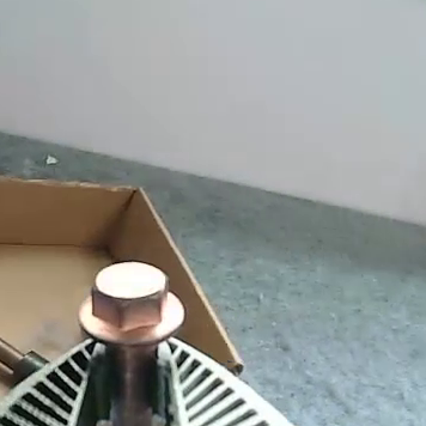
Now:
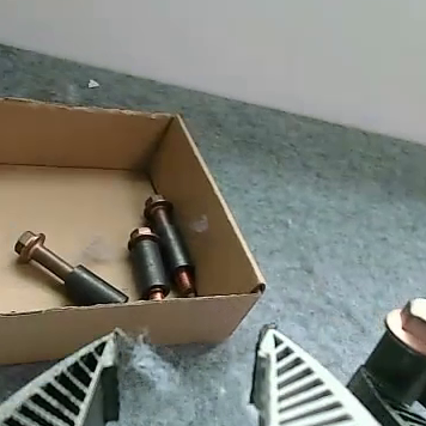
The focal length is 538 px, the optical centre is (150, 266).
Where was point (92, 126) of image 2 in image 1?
[47, 199]
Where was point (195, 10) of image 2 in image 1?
[152, 87]
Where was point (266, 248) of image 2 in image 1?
[238, 325]
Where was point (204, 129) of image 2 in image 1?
[165, 203]
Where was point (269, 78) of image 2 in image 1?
[229, 153]
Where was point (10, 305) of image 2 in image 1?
out of view
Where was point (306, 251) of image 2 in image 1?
[280, 327]
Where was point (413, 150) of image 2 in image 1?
[375, 221]
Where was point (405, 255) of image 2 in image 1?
[381, 328]
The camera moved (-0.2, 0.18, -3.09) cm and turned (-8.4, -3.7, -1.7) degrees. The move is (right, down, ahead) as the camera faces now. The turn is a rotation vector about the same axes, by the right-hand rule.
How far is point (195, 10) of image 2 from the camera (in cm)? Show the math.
Same point in image 1: (152, 87)
Lens distortion: small
With the camera's turn undone = (152, 87) rotated by (8.4, 3.7, 1.7) degrees = (195, -6)
Shift in y = -6 - 10 = -16 px
Pixels from centre = -6 - 266 = -272 px
Depth = (focal length · move down - pixels from centre · move ahead) / shift = (538 · 0.18 - (-272) · (-3.09)) / (-16) = (96.84 - 840.48) / (-16) = -743.64 / (-16) = 46.5 cm
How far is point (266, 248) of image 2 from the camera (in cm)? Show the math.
Same point in image 1: (238, 325)
Lens distortion: small
With the camera's turn undone = (238, 325) rotated by (8.4, 3.7, 1.7) degrees = (273, 249)
Shift in x = 273 - 266 = 7 px, too small to triangulate
Depth by eye ≈ 39.1 cm
